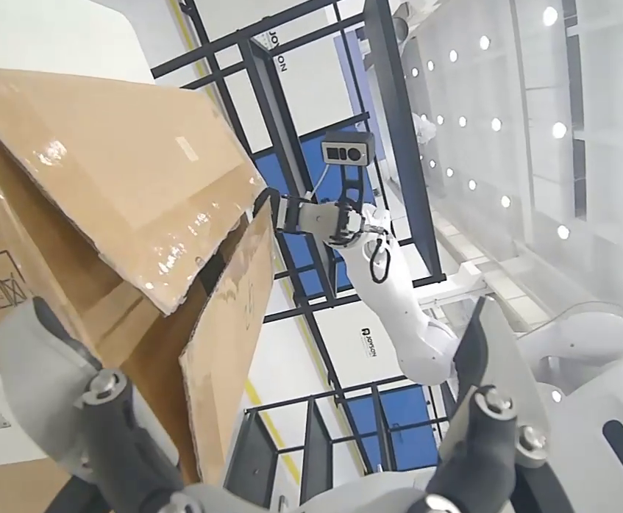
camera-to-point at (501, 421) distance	7.1 centimeters
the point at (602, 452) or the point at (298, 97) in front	the point at (602, 452)
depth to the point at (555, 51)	477.0 centimeters
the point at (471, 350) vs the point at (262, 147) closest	the point at (471, 350)
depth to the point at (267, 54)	113.7 centimeters
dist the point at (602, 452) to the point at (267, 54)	124.1 centimeters
